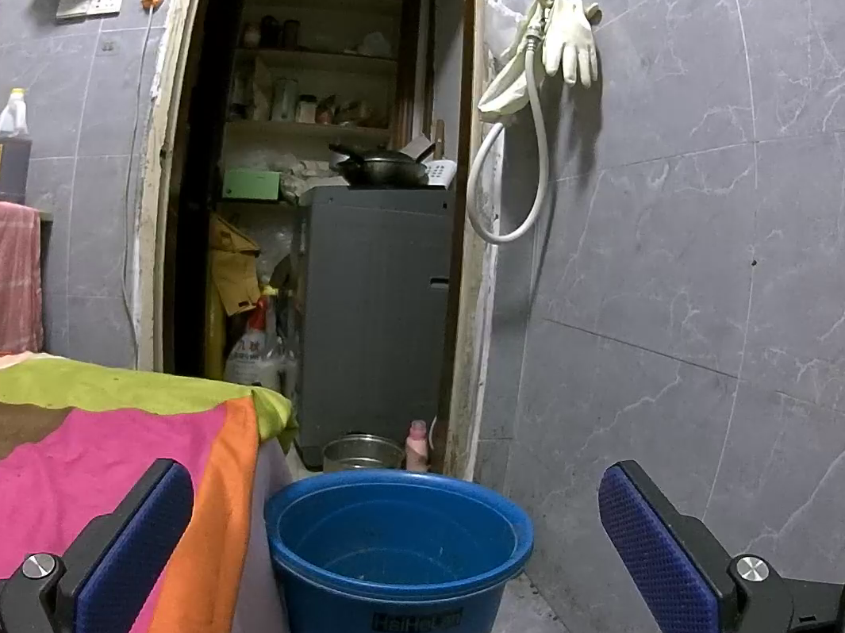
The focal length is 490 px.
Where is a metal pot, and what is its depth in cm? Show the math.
Pixel: (365, 166)
Edges: (336, 163), (427, 174)
Size in the image = sqrt((427 - 336)^2 + (174 - 163)^2) = 92 px
Real size: about 30.9 cm
Distance from the camera = focal length * real size / size in the image = 490 * 30.9 / 92 = 164.6 cm
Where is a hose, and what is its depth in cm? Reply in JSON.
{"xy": [533, 40], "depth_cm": 81.8}
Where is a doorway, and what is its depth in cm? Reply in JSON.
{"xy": [316, 9], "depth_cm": 204.9}
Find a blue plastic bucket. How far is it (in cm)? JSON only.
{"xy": [392, 567], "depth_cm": 56.9}
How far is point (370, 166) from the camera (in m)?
1.522
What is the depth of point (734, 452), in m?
0.474
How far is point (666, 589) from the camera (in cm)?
7.4
